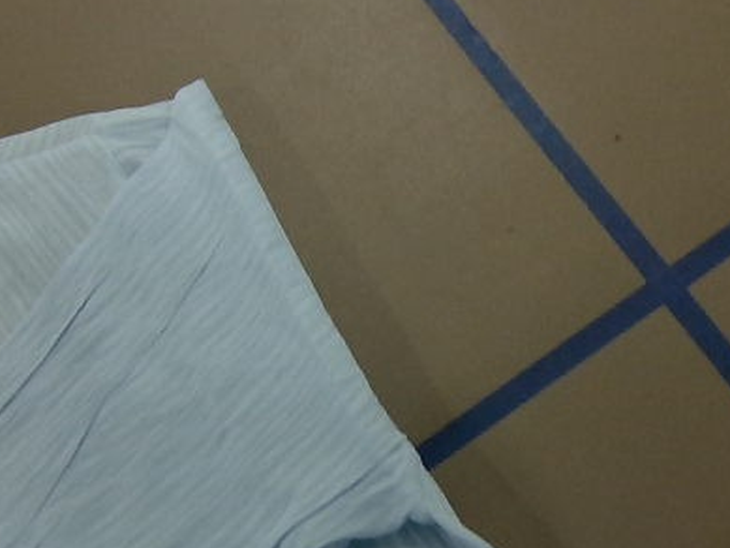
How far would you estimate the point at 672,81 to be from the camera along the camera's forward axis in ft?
1.11

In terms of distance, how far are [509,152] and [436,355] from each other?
8.6 cm

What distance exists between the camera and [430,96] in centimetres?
35.5

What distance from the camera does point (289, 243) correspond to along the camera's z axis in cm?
35.0

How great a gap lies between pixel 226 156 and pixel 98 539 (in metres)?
0.16

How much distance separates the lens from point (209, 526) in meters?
0.33

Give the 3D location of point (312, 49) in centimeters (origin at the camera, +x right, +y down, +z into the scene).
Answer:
(-2.2, -9.5, 37.0)

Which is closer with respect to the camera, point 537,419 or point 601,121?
point 537,419

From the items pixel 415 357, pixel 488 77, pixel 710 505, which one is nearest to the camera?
pixel 710 505

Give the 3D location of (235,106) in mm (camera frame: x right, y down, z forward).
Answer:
(-54, -71, 369)

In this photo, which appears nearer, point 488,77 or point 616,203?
point 616,203

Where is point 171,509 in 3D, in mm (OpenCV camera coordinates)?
(-73, 90, 330)

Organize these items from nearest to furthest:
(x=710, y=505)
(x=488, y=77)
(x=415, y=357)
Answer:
(x=710, y=505), (x=415, y=357), (x=488, y=77)

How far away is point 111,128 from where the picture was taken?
374mm

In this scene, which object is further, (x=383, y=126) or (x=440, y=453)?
(x=383, y=126)

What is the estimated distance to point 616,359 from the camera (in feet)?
1.04

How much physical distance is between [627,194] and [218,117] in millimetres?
166

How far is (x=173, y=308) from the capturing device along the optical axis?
1.141 ft

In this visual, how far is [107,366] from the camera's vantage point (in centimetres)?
34.8

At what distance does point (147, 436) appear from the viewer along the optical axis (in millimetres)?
338

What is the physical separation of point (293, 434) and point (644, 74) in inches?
7.71

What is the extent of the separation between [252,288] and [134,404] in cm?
6.5

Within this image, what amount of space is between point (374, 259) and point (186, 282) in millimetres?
75
